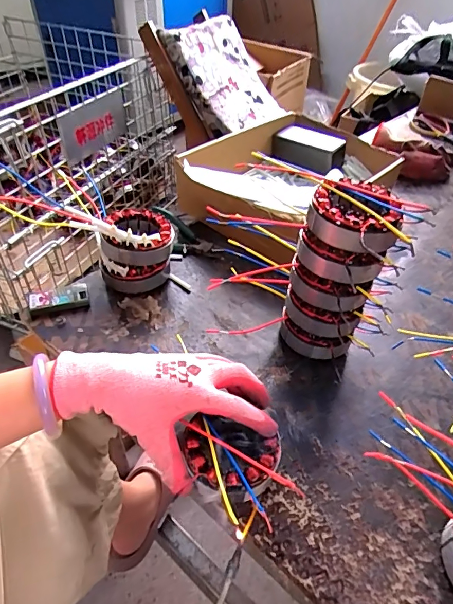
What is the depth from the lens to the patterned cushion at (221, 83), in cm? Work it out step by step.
Edge pixels: (193, 24), (250, 128)
True size across the view ≈ 37.6 cm
Apparent size = √((250 − 193)² + (128 − 24)²) = 119 px
Focal length ≈ 410 px
Distance = focal length × true size ÷ apparent size = 410 × 37.6 ÷ 119 = 129.5 cm
